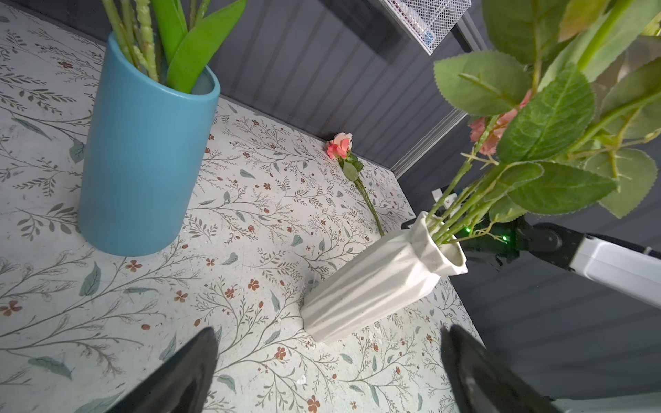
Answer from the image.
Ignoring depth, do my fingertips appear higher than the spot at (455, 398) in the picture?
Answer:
yes
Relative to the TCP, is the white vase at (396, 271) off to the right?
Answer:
yes
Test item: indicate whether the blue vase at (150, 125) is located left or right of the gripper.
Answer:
left
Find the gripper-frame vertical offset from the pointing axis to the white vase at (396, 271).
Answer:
down: 8.5 centimetres
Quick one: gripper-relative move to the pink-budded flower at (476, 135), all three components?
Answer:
right: 14.8 centimetres, up: 4.4 centimetres and forward: 17.4 centimetres
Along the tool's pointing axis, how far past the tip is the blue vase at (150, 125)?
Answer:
11.9 centimetres
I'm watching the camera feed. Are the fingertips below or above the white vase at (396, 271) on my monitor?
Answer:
below
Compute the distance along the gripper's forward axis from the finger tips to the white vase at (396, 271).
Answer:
13.5 centimetres
